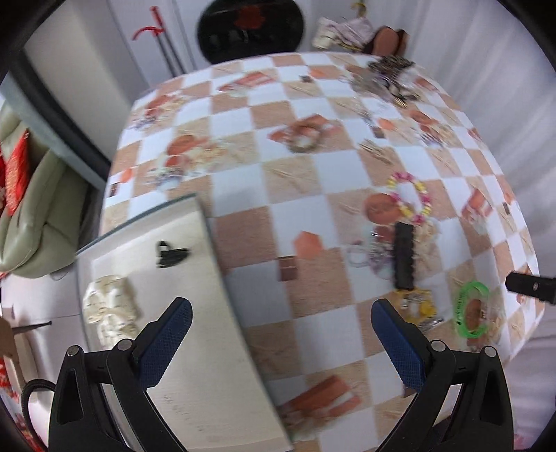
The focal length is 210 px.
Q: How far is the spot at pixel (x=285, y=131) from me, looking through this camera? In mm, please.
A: 283 mm
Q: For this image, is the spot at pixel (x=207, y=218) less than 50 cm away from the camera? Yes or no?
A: Yes
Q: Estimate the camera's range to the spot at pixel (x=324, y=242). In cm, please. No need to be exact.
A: 23 cm
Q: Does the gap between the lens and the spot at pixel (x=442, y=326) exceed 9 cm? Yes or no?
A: Yes
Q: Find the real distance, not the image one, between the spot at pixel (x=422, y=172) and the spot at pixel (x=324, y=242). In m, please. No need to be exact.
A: 0.20 m
